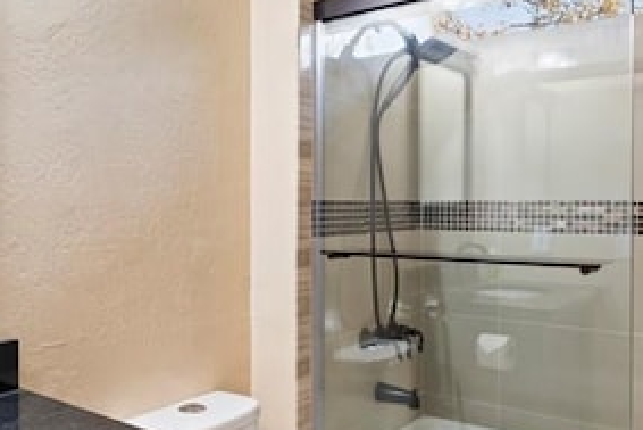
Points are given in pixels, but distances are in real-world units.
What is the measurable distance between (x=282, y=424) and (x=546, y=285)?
0.96 metres

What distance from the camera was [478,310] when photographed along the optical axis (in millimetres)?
2417

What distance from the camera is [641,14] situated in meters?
2.25

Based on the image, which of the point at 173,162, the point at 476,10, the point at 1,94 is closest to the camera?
the point at 1,94

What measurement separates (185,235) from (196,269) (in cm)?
10

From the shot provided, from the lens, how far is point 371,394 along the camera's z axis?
2.29m

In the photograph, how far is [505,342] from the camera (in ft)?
7.91

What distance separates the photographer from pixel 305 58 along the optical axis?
1.97m

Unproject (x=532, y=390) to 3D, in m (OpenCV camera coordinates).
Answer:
(0.68, 0.58, 2.39)

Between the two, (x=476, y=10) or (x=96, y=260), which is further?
(x=476, y=10)

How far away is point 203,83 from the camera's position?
1.80m

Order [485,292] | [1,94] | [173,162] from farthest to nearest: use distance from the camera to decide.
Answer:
1. [485,292]
2. [173,162]
3. [1,94]

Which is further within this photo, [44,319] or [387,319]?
[387,319]

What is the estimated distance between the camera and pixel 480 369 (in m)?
2.45

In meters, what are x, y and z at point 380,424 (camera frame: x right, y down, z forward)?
(0.18, 0.69, 2.30)

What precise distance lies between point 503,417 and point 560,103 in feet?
3.48

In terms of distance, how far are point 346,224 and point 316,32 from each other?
60cm

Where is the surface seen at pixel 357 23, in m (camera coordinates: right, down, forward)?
(0.10, -0.57, 2.07)

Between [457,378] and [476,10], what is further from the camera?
[457,378]

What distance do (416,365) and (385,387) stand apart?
0.55 ft

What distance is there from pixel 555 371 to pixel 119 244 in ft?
4.99

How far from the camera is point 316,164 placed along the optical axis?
2.03m

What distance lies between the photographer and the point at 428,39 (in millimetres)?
2215
